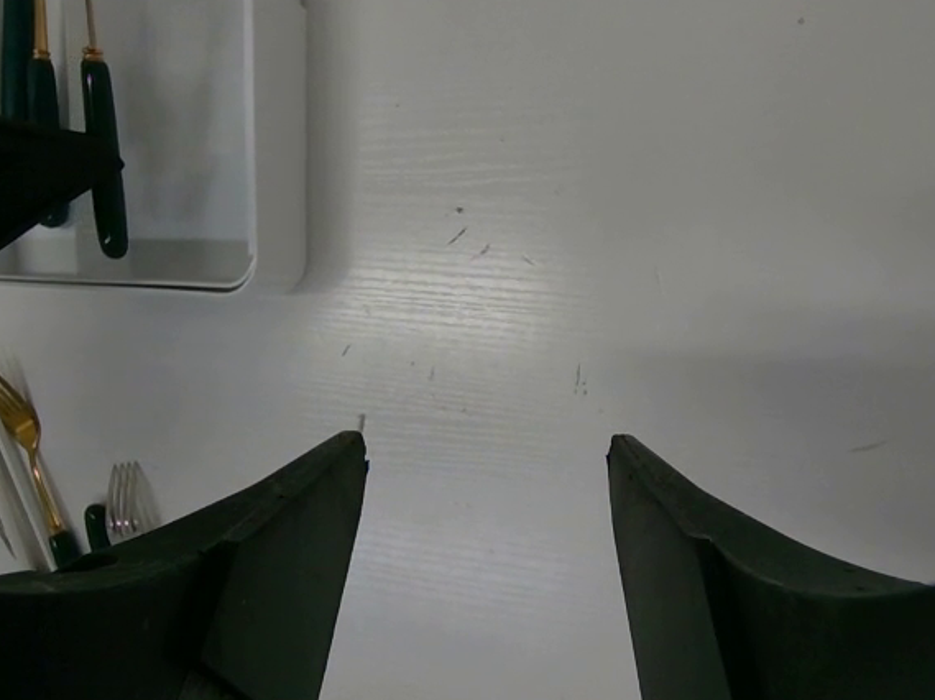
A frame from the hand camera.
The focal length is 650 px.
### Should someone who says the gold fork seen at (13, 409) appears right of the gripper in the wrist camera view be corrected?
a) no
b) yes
b) yes

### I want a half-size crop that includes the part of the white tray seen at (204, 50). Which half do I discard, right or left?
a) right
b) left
a) right

